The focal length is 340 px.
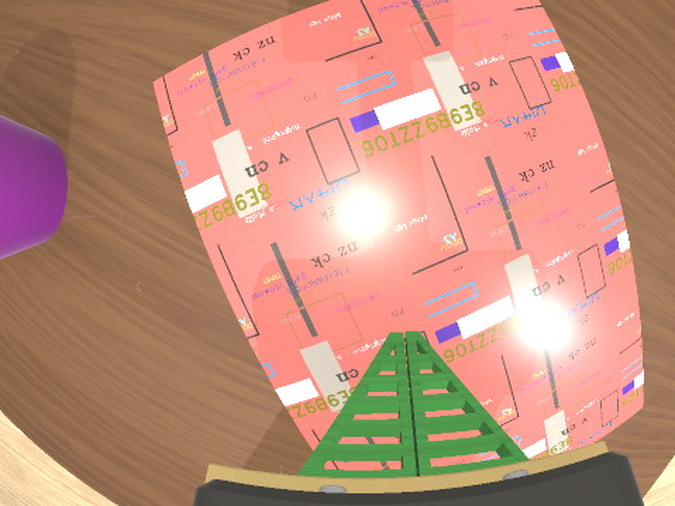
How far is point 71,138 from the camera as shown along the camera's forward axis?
11.6cm

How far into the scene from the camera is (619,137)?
0.106m

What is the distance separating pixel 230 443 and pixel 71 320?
0.093 meters

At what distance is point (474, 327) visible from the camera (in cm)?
11.0

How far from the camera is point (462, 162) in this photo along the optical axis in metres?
0.102

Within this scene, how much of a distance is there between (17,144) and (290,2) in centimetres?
11.9

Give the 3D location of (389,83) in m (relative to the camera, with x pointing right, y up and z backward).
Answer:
(0.016, 0.054, -0.100)

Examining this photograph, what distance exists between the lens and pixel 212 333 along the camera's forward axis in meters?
0.124

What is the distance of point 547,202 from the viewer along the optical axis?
0.103 metres

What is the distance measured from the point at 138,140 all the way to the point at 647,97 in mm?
227

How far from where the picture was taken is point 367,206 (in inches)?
4.17

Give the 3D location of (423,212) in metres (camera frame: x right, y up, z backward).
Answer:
(0.027, 0.013, -0.105)

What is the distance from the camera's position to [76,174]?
0.387 ft

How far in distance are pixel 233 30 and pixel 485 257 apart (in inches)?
4.91
